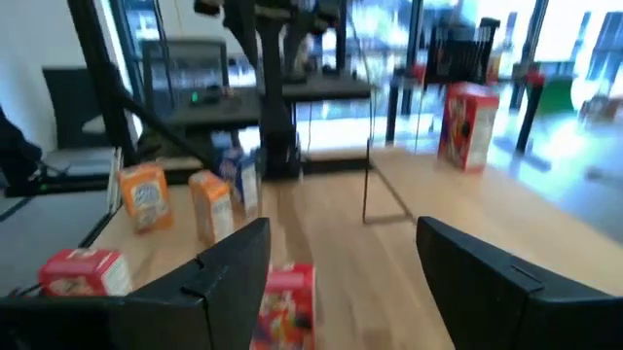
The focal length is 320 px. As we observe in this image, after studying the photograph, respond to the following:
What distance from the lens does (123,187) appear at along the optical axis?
563 mm

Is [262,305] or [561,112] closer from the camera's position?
[262,305]

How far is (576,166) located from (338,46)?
8.964 feet

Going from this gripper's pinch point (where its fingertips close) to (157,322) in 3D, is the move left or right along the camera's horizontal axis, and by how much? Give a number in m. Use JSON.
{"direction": "left", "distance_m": 0.034}

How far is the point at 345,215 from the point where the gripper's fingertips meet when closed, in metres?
0.569

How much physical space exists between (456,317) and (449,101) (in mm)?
495

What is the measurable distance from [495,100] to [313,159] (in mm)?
528

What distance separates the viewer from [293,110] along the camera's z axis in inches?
46.21

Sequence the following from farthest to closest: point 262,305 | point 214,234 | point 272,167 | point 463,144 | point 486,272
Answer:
point 272,167 → point 214,234 → point 463,144 → point 262,305 → point 486,272

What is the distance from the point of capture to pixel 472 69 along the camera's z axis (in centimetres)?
233.0

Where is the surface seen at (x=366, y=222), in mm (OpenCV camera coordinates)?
(100, 96, 644)

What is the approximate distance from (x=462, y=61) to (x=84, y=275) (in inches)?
100.85

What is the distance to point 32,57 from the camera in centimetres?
324.5

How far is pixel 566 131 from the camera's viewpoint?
12.293ft

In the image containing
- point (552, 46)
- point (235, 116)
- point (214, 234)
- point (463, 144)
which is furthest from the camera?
point (552, 46)

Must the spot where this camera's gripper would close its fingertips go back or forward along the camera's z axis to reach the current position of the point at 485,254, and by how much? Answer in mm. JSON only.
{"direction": "back", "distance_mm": 35}

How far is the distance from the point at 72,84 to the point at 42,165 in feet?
10.874

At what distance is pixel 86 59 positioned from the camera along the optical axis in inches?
25.35

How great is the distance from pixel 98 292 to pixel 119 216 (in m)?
0.359

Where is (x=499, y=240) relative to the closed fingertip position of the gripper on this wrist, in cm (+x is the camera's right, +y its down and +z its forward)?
(19.4, 5.5, 24.2)

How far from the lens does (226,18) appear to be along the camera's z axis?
390 millimetres

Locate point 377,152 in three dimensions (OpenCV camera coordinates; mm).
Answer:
(112, -43, 596)

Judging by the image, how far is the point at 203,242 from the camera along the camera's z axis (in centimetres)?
58.7

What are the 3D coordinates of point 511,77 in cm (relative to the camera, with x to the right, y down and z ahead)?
(161.6, -81.6, 260.8)

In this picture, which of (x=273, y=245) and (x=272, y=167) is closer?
(x=273, y=245)

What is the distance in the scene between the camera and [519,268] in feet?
0.220

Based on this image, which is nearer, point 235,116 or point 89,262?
point 89,262
